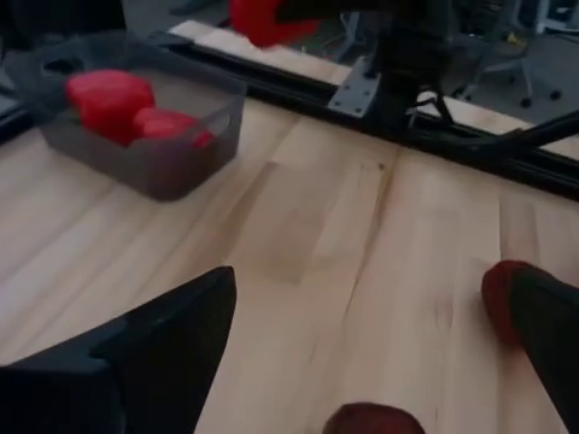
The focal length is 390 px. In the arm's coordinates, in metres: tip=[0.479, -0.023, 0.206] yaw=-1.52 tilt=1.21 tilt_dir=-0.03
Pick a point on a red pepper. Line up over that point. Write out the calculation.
Red pepper: at (107, 94)
Spot straight below the gripper: below the picture
Gap right in the picture: about -0.217 m
Gap up in the picture: about 0.285 m
Picture right, in the arm's axes = (cos(yaw), sin(yaw)) = (cos(-1.52), sin(-1.52)) = (0.051, -0.999)
Picture up, in the arm's axes = (-sin(yaw), cos(yaw)) = (0.999, 0.051)
Move = gap right * picture right + gap up * picture up = -0.217 * (0.051, -0.999) + 0.285 * (0.999, 0.051) = (0.274, 0.231) m
Target = tip + move = (0.479, -0.023) + (0.274, 0.231) = (0.753, 0.208) m
Distance to move = sqrt(0.274^2 + 0.231^2) = 0.358 m
Lined up to begin with (within 0.02 m)? 0.358 >= 0.02, so no
